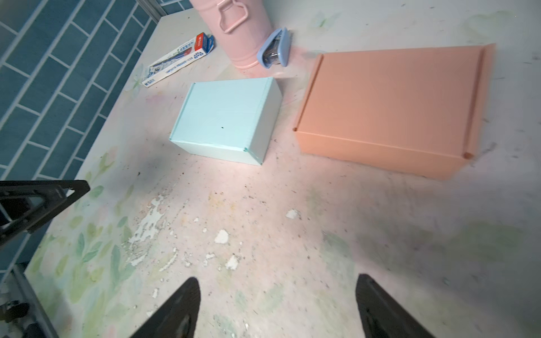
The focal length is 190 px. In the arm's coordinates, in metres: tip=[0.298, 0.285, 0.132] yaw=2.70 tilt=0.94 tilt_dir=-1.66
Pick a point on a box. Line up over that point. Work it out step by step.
Box: at (393, 107)
Going straight down, the gripper lands at: (323, 272)
Gap right in the image ≈ 0.087 m
Gap up in the image ≈ 0.133 m
Image right, in the arm's axes = (cos(yaw), sin(yaw)) = (cos(2.70), sin(2.70)) = (-0.904, 0.427)
Image up, in the arm's axes = (-sin(yaw), cos(yaw)) = (-0.427, -0.904)
Move = gap right * image right + gap up * image up = 0.087 * (-0.904, 0.427) + 0.133 * (-0.427, -0.904) = (-0.135, -0.083) m
Target = tip + move = (0.298, 0.285) + (-0.135, -0.083) = (0.163, 0.202) m
Distance to move = sqrt((-0.135)^2 + (-0.083)^2) = 0.158 m
Lined up before moving (within 0.02 m)? 0.158 >= 0.02, so no
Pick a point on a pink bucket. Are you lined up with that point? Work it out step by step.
Pink bucket: at (237, 21)
Going straight down, the gripper lands at: (323, 272)
Gap right in the image ≈ -0.074 m
Gap up in the image ≈ 0.307 m
Image right, in the arm's axes = (cos(yaw), sin(yaw)) = (cos(2.70), sin(2.70)) = (-0.904, 0.427)
Image up, in the arm's axes = (-sin(yaw), cos(yaw)) = (-0.427, -0.904)
Move = gap right * image right + gap up * image up = -0.074 * (-0.904, 0.427) + 0.307 * (-0.427, -0.904) = (-0.064, -0.309) m
Target = tip + move = (0.298, 0.285) + (-0.064, -0.309) = (0.234, -0.024) m
Distance to move = sqrt((-0.064)^2 + (-0.309)^2) = 0.316 m
Lined up (within 0.02 m)? 0.316 >= 0.02, so no
